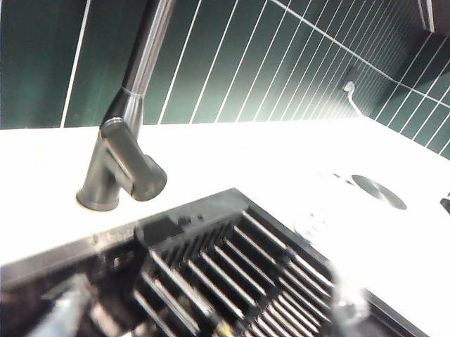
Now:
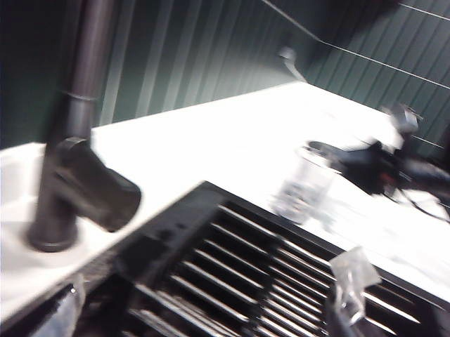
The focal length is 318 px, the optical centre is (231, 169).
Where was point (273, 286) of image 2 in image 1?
[278, 296]
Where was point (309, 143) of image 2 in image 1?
[351, 176]
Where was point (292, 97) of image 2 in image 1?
[351, 131]
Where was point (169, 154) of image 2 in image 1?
[210, 159]
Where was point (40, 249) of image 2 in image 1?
[85, 206]
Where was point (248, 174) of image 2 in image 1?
[279, 191]
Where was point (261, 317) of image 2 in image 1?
[258, 319]
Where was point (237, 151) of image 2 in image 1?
[275, 169]
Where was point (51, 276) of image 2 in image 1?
[87, 229]
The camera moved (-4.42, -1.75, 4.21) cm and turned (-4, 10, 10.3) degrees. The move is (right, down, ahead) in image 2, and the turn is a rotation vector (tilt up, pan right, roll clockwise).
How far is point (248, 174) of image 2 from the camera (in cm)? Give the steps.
In image 1: (279, 191)
Lens distortion: small
Corrected for the turn = (279, 191) rotated by (4, -10, -10.3) degrees = (225, 165)
Parallax in x = 225 - 248 = -23 px
Pixels from centre = 225 - 231 = -6 px
Depth = (focal length · move right - pixels from centre · move ahead) / parallax = (318 · (-4.42) - (-6) · 4.21) / (-23) = (-1405.56 - (-25.26)) / (-23) = -1380.3 / (-23) = 60.0 cm
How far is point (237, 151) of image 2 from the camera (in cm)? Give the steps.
In image 1: (275, 169)
Lens distortion: small
Corrected for the turn = (275, 169) rotated by (4, -10, -10.3) degrees = (217, 144)
Parallax in x = 217 - 237 = -20 px
Pixels from centre = 217 - 231 = -14 px
Depth = (focal length · move right - pixels from centre · move ahead) / parallax = (318 · (-4.42) - (-14) · 4.21) / (-20) = (-1405.56 - (-58.94)) / (-20) = -1346.62 / (-20) = 67.3 cm
